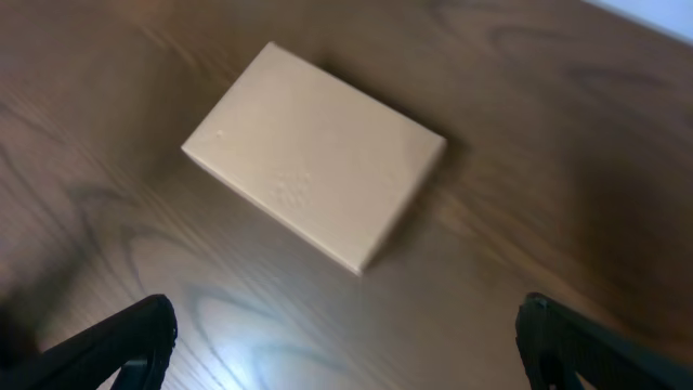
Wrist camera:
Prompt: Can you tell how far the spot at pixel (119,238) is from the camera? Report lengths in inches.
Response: Roughly 16.2in.

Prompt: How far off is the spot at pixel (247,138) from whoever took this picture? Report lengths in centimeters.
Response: Somewhere near 31.8cm.

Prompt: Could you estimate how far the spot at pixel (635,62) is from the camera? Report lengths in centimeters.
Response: Roughly 41.5cm.

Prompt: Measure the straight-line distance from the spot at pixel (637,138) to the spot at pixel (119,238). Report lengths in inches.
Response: Looks like 23.8in.

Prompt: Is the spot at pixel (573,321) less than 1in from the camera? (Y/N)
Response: N.

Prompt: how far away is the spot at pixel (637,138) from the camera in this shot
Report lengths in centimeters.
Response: Approximately 39.0cm.

